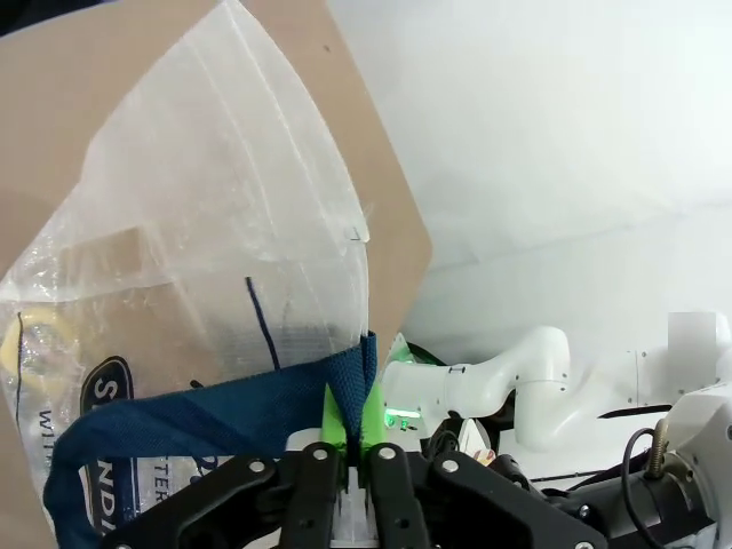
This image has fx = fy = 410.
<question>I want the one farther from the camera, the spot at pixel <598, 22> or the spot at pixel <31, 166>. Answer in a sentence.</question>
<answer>Between the spot at pixel <598, 22> and the spot at pixel <31, 166>, the one lying at greater depth is the spot at pixel <598, 22>.</answer>
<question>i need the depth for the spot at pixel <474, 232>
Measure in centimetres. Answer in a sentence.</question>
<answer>From where the picture was taken, the spot at pixel <474, 232> is about 122.6 cm away.</answer>
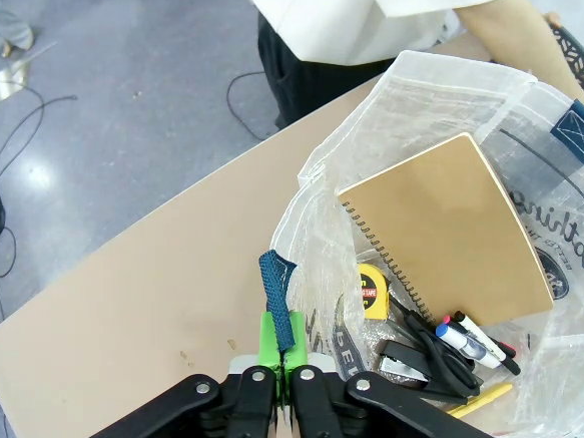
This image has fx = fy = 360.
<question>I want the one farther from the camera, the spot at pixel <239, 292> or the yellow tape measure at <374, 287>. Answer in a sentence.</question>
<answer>Between the spot at pixel <239, 292> and the yellow tape measure at <374, 287>, the one lying at greater depth is the spot at pixel <239, 292>.</answer>
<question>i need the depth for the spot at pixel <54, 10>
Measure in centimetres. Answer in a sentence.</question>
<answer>From where the picture was taken, the spot at pixel <54, 10> is about 192.9 cm away.</answer>
